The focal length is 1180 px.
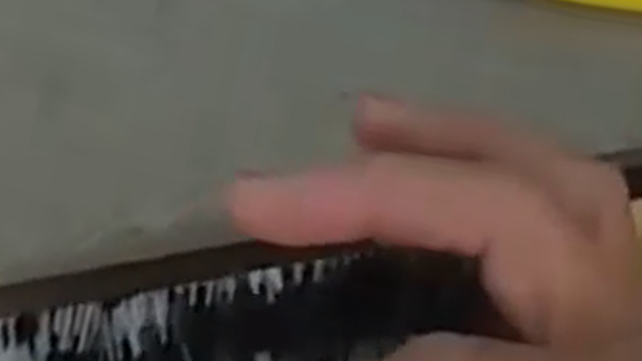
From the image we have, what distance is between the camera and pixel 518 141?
8.38 inches

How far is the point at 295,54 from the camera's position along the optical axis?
0.394 metres

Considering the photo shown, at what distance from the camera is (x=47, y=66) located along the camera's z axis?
404mm

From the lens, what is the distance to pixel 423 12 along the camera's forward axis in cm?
39.7

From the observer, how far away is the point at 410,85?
0.385 m

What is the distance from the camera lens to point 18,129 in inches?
15.45

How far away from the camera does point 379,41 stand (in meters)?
0.394

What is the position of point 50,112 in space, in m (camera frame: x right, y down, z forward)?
(-0.087, -0.022, 0.395)

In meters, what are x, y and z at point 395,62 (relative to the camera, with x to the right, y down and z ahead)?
(0.025, -0.039, 0.389)

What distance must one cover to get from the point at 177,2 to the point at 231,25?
2.2 centimetres

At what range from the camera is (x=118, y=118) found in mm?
389

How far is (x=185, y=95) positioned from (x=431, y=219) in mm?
206

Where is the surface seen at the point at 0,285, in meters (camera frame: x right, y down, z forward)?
(-0.098, 0.033, 0.377)

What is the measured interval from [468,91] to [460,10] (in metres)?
0.031

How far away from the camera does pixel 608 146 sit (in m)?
0.366
